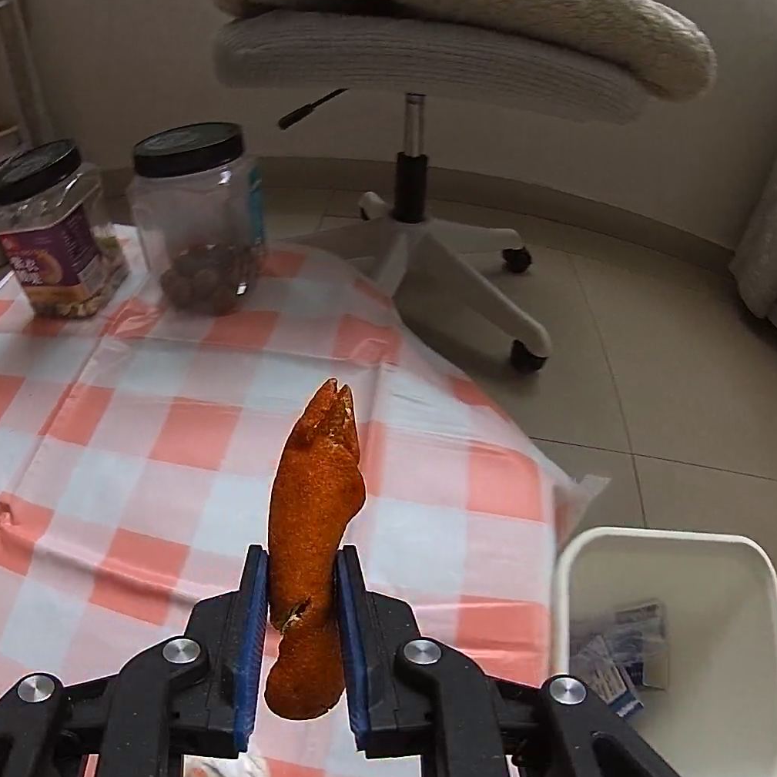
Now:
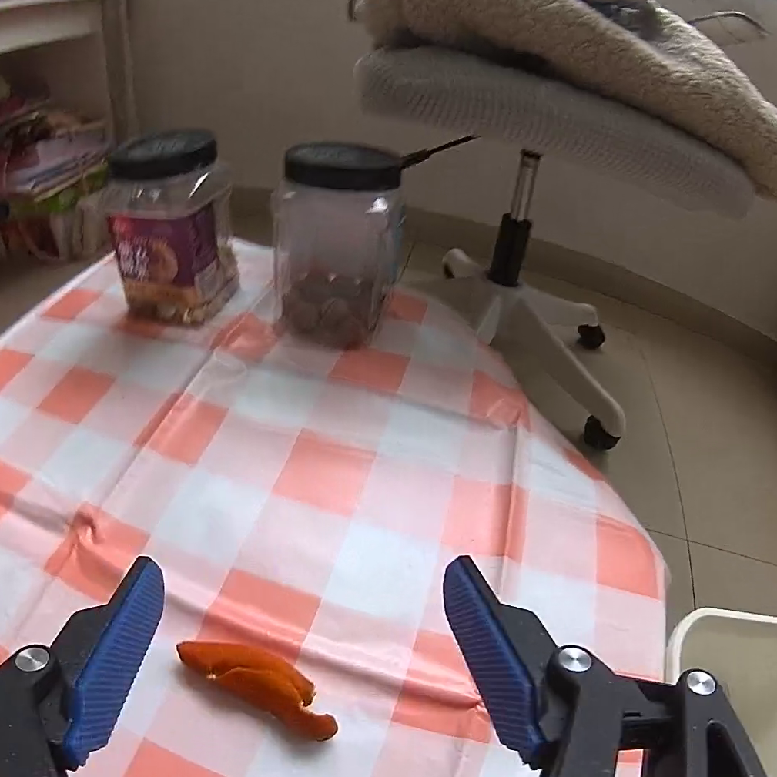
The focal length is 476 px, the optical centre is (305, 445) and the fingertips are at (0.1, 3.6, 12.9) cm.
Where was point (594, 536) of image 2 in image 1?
[465, 463]
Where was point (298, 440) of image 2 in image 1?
[172, 407]
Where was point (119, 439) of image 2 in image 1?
[27, 432]
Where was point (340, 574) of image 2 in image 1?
[207, 523]
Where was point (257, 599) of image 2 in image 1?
[137, 554]
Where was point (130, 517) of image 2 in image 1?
[38, 499]
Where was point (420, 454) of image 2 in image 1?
[282, 403]
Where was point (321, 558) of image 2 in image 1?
[191, 511]
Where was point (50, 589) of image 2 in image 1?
out of view
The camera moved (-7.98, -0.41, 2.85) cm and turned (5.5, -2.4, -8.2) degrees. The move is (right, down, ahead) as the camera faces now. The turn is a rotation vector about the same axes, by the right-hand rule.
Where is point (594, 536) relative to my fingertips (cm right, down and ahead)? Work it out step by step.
Match in image 1: (465, 463)
Lens distortion: too large to triangulate
Depth by eye ≈ 27.7 cm
Right of the camera ≈ 19.7 cm
Down from the camera ≈ 6.2 cm
From the fingertips = (right, down, depth) - fingertips = (19.7, 6.2, 27.7) - (0.1, 3.6, 12.9) = (19.6, 2.6, 14.8) cm
Would the fingertips close on that exact spot? no
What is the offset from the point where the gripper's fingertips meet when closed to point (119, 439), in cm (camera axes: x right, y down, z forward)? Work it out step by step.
Match in image 1: (27, 432)
Lens distortion: too large to triangulate
Depth by eye ≈ 33.3 cm
Right of the camera ≈ -13.7 cm
Down from the camera ≈ -0.5 cm
From the fingertips = (right, down, depth) - fingertips = (-13.7, -0.5, 33.3) - (0.1, 3.6, 12.9) = (-13.8, -4.1, 20.4) cm
Would the fingertips close on that exact spot? no
